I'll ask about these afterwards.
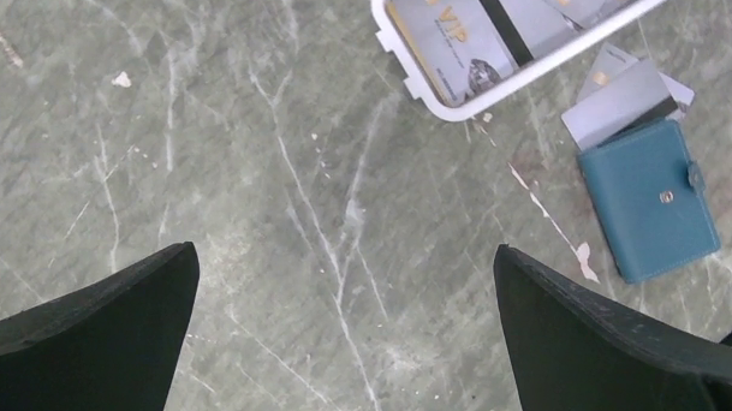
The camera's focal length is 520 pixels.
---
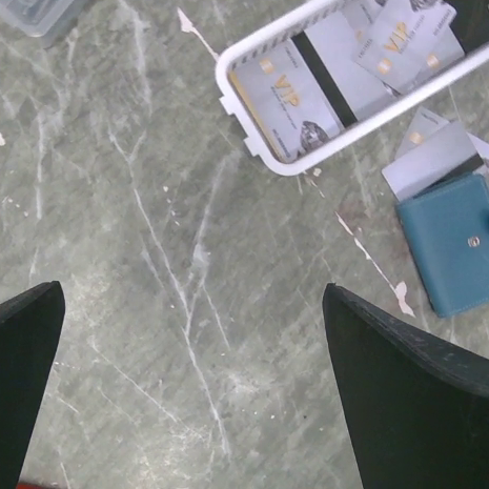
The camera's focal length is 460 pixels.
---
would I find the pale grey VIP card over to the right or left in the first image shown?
Right.
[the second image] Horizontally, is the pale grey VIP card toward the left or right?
Right.
